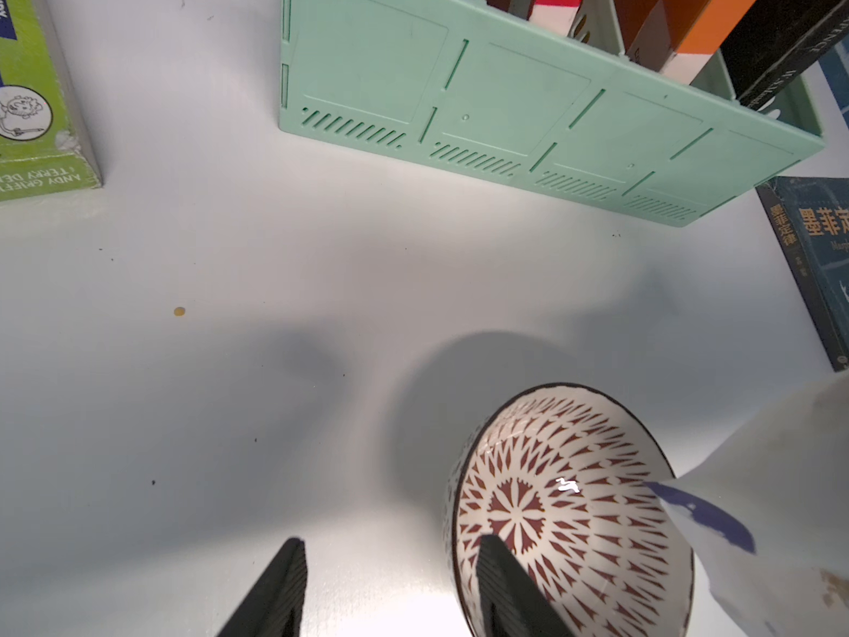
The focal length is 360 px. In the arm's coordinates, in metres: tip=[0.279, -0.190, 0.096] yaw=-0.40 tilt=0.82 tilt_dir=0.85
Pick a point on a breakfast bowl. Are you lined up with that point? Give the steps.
Breakfast bowl: pixel (570, 510)
Spot straight below the gripper: (335, 503)
Offset right in the picture ≈ 0.120 m
Offset up in the picture ≈ -0.007 m
Picture right, in the arm's axes = (cos(yaw), sin(yaw)) = (cos(-0.40), sin(-0.40)) = (0.921, -0.389)
Picture up, in the arm's axes = (-sin(yaw), cos(yaw)) = (0.389, 0.921)
Move = offset right × picture right + offset up × picture up = 0.120 × (0.921, -0.389) + (-0.007) × (0.389, 0.921) = (0.108, -0.053) m
Goal = tip + move = (0.279, -0.190) + (0.108, -0.053) = (0.387, -0.243) m
Length of the move = √(0.108² + (-0.053)²) = 0.120 m
Lined up (within 0.02 m)? 0.120 ≥ 0.02, so no
